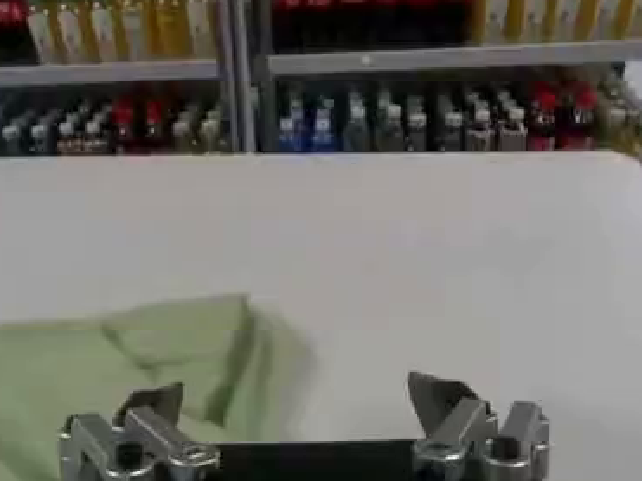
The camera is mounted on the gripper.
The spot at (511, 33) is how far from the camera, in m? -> 1.26 m.
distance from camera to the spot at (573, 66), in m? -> 1.48 m.
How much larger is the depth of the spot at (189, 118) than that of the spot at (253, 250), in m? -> 0.95 m.
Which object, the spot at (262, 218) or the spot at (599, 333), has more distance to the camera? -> The spot at (262, 218).
